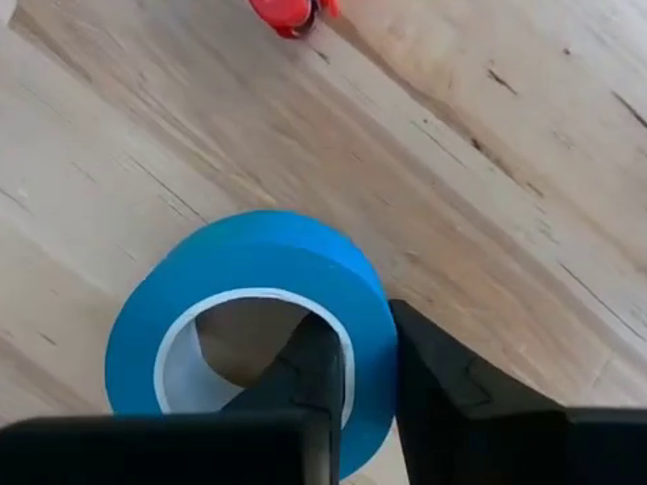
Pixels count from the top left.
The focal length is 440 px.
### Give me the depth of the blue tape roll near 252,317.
around 111 mm

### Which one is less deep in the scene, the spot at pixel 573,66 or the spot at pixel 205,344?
the spot at pixel 573,66

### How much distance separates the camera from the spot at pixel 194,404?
around 103 mm

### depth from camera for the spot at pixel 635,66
around 87 mm

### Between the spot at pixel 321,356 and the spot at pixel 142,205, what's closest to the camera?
the spot at pixel 321,356

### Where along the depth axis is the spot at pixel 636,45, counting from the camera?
around 86 mm

